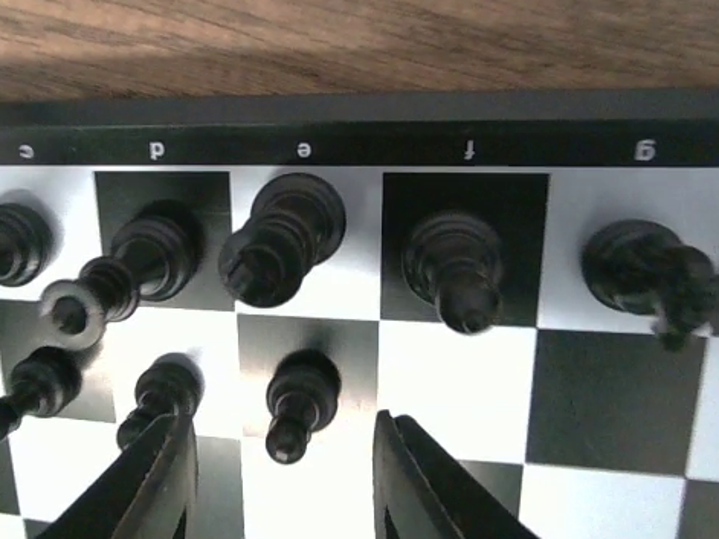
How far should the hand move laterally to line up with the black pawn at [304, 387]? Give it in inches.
0.2 inches right
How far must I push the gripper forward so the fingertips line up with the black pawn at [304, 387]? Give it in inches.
1.2 inches
